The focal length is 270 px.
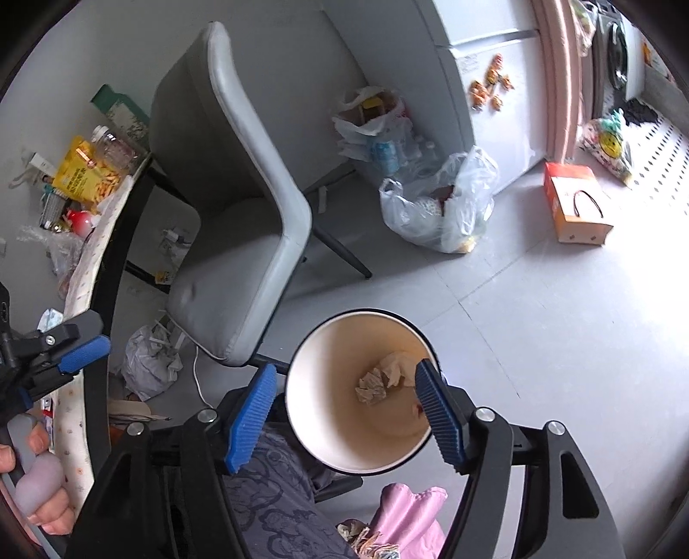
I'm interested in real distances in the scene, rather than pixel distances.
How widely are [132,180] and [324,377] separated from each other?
0.588 meters

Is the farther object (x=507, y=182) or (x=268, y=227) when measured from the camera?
(x=507, y=182)

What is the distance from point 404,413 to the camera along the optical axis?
0.505 m

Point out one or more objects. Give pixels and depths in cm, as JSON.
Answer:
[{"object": "bin", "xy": [302, 413], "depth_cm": 39.7}]

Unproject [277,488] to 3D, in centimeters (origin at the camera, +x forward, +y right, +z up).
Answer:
(25.8, -8.3, -24.2)

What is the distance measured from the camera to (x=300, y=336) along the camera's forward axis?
0.934 metres

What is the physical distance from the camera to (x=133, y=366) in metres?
1.162

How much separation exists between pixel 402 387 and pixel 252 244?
44.5cm

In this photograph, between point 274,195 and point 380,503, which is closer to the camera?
point 380,503

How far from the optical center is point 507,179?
0.756 metres

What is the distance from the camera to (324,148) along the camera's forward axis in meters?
1.019

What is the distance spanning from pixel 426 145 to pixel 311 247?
0.602 m

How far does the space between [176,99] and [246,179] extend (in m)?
0.316

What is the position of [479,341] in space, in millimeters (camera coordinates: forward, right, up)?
(667, 378, -131)

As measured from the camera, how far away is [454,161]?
0.615 metres

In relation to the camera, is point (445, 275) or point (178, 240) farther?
point (178, 240)

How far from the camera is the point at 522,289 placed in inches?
25.89

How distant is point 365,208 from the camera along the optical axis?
104.3cm
